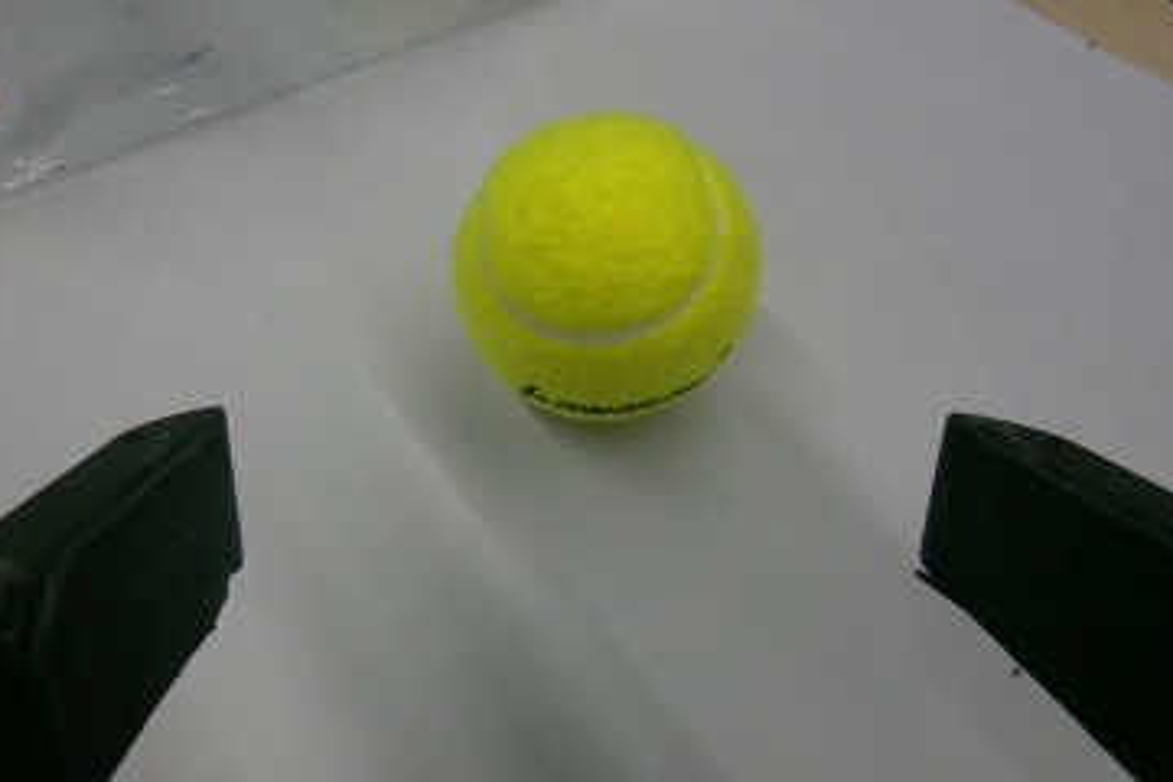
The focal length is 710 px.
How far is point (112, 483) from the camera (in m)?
0.07
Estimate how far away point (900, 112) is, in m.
0.24
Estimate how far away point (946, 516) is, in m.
0.09
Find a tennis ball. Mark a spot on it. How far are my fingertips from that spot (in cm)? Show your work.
Where the fingertips would meet: at (576, 431), depth ≈ 11.2 cm
Tennis ball: at (604, 252), depth ≈ 12.7 cm
Ahead = object depth - fingertip depth = 12.7 - 11.2 = 1.5 cm
Right of the fingertips ≈ 0.6 cm
Down from the fingertips ≈ -3.1 cm
Straight-line distance = sqrt(ahead^2 + right^2 + down^2) = sqrt(1.5^2 + 0.6^2 + (-3.1)^2) = 3.5 cm
